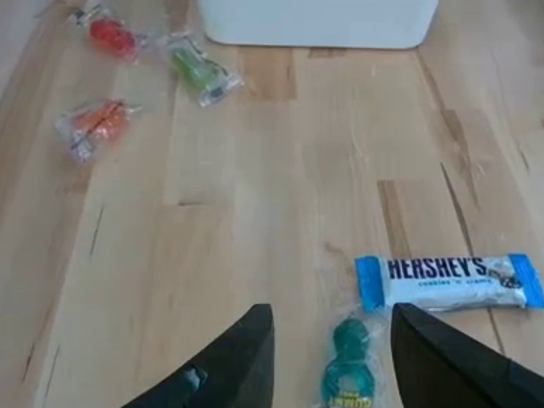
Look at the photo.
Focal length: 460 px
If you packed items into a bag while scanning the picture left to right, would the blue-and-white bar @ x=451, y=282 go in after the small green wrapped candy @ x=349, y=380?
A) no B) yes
B
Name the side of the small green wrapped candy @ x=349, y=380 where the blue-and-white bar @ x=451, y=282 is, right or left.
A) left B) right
B
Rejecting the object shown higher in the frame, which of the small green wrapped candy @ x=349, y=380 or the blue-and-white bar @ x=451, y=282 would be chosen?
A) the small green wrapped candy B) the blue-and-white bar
A
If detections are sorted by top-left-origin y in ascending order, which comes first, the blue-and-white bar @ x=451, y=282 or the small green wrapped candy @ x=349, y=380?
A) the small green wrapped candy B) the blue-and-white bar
B
